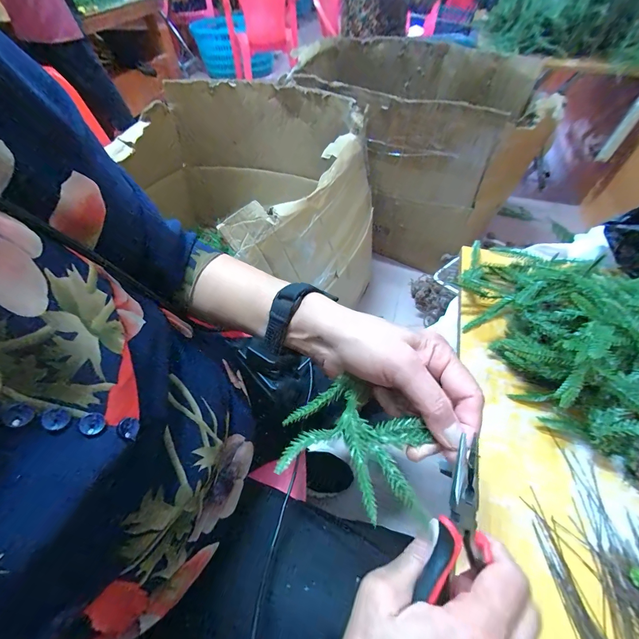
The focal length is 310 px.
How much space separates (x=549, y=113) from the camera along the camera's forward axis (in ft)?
2.596

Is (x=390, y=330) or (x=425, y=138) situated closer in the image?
(x=390, y=330)

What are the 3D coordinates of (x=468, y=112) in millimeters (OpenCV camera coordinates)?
(353, -491, 729)

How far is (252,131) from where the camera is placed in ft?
3.546

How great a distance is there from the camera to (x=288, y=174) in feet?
3.697

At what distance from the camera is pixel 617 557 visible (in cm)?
24.0

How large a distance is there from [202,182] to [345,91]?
1.985 feet

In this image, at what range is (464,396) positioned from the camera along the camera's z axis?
19.7cm

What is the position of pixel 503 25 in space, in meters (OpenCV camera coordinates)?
(0.627, -1.001, 1.049)

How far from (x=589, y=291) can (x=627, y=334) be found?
0.050 m

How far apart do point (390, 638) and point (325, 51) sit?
5.434 ft

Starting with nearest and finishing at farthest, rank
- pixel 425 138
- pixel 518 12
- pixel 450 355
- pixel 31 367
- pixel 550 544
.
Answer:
pixel 31 367
pixel 450 355
pixel 550 544
pixel 425 138
pixel 518 12

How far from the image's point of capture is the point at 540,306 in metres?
0.311

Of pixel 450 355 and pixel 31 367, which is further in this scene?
pixel 450 355

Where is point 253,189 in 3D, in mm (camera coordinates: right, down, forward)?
(-246, -484, 1145)

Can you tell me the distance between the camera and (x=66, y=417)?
0.170 meters

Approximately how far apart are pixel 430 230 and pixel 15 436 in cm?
102.1

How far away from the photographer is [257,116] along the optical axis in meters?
1.040

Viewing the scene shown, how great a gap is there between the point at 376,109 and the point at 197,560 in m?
0.943

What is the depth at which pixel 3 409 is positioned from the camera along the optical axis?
0.153 m

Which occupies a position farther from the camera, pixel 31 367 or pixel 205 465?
pixel 205 465

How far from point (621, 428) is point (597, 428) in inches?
0.69

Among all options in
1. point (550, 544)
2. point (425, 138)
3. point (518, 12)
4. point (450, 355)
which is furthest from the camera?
point (518, 12)
